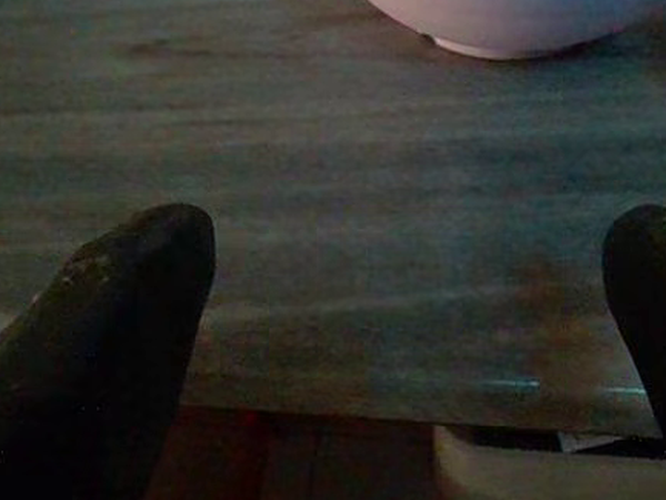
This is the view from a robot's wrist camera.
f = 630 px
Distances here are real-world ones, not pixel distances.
distance from point (173, 297) to point (311, 82) is roughly one hundred thirty-one millimetres
As far as I can tell, point (477, 194) is one hundred sixty-two millimetres from the camera.
Of point (293, 285) and point (349, 14), the one with the larger depth is point (349, 14).
From the lens, point (33, 408) is about sixty millimetres away.
Between point (311, 82) and point (322, 265), the one that lies farther from the camera is point (311, 82).
